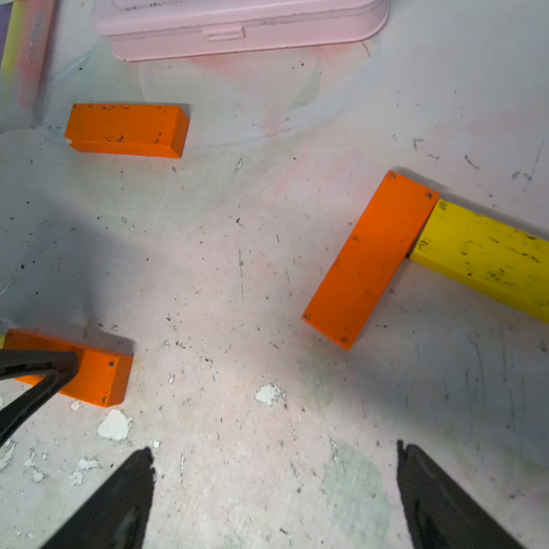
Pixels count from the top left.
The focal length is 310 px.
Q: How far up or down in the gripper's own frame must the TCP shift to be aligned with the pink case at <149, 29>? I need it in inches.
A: Up 5 in.
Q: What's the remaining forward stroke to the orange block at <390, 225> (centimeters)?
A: Around 9 cm.
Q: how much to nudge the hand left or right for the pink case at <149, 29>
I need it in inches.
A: Left 3 in.
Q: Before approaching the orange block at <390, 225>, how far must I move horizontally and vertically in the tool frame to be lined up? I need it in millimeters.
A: Right 62 mm, up 42 mm.
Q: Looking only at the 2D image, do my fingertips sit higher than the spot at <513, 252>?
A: No.
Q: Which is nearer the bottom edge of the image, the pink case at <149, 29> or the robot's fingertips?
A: The robot's fingertips.
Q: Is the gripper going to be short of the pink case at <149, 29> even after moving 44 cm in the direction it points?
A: No.
